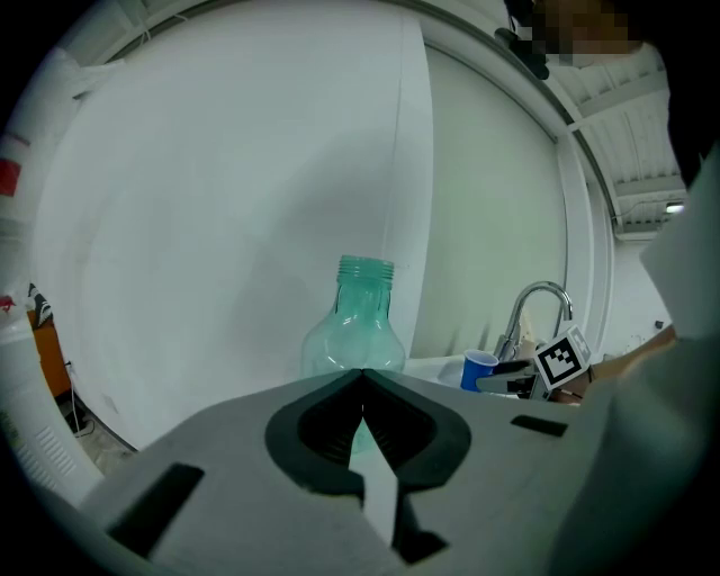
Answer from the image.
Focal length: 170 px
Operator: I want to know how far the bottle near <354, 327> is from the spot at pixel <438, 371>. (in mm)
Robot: around 294 mm
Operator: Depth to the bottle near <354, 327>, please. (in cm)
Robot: around 17.2 cm
